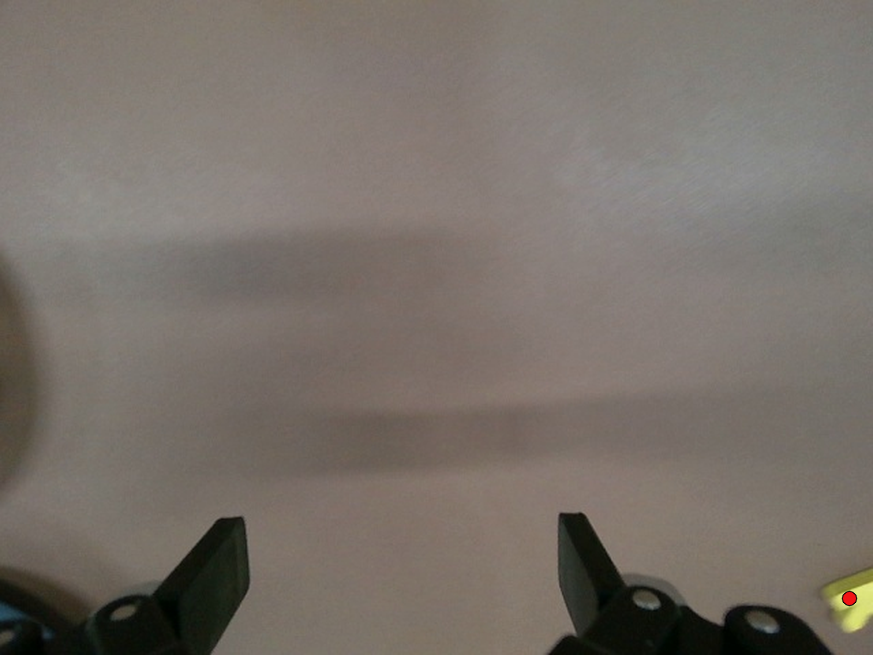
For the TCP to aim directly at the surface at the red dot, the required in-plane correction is 210 millimetres to the right and 80 millimetres down.
